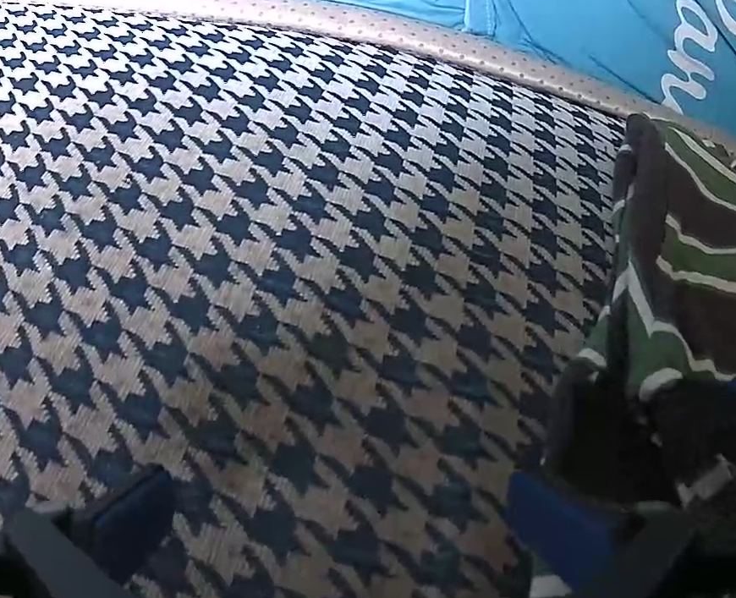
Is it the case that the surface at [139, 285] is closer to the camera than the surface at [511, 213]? Yes.
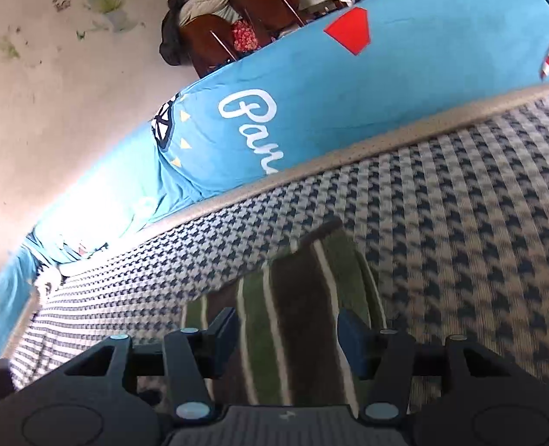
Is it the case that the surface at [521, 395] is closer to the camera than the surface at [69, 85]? Yes.
